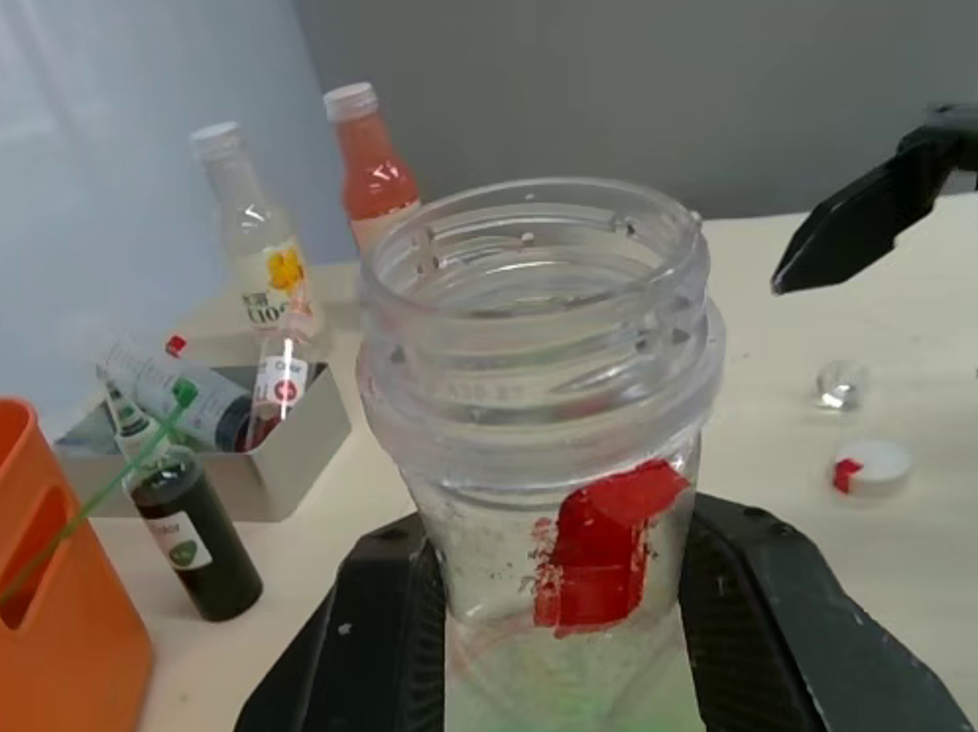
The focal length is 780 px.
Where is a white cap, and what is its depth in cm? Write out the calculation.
Pixel: (353, 101)
Endpoints: (327, 108), (377, 94)
Span in the image = √((377 − 327)² + (108 − 94)²) = 52 px
True span ≈ 4.0 cm
Depth = focal length × true span / span in the image = 780 × 4.0 / 52 = 60.0 cm
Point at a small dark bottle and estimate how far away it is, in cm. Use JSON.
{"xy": [168, 488], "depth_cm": 38.3}
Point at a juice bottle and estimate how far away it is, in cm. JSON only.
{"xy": [378, 187], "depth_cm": 61.1}
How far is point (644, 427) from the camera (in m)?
0.072
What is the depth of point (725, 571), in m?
0.078
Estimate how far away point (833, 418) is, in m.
0.455
